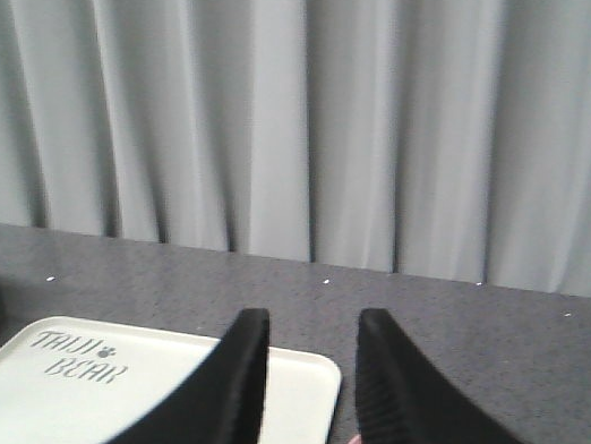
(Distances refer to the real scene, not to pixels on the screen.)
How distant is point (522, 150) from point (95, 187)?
644 millimetres

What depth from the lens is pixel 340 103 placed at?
762 mm

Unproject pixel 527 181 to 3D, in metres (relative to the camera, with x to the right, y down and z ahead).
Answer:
(0.310, -0.054, 0.744)

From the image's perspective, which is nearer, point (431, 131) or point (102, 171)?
point (431, 131)

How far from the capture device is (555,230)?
751mm

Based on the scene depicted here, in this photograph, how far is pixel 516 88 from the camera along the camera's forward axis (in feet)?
2.279

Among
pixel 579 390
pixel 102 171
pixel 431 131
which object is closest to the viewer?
pixel 579 390

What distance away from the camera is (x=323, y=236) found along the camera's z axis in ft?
2.786

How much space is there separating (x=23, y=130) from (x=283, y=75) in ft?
1.503

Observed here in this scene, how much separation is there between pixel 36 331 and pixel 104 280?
13.8cm

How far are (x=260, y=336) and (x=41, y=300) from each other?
73.4 cm

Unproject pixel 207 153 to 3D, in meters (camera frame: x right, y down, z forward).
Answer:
(-0.127, -0.099, 0.818)

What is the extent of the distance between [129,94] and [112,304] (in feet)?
0.982

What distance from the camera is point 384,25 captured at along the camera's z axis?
686 mm

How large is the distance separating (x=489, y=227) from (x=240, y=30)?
0.433 meters

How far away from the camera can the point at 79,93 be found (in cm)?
85.6

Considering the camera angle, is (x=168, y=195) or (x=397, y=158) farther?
(x=168, y=195)

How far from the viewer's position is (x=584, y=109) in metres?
0.673

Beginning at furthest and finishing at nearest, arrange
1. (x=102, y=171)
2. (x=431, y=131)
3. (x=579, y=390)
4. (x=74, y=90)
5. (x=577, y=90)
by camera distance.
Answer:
(x=102, y=171), (x=74, y=90), (x=431, y=131), (x=577, y=90), (x=579, y=390)

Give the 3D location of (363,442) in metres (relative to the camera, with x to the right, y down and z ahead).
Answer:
(0.014, 0.043, 0.112)

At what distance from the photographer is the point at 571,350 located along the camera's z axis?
2.166 ft

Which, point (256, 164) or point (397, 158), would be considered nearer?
point (397, 158)

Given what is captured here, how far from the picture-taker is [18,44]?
81.8 cm
